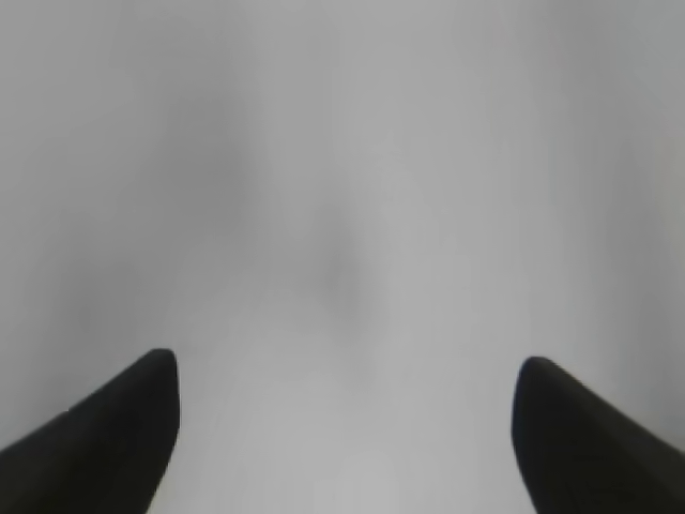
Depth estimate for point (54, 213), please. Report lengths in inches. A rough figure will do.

approx. 12 in

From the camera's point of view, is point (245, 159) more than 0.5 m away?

nope

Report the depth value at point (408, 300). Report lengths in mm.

approx. 306 mm

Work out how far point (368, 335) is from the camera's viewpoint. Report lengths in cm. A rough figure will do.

approx. 30 cm

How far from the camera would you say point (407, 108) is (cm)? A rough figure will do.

approx. 33 cm

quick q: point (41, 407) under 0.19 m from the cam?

nope

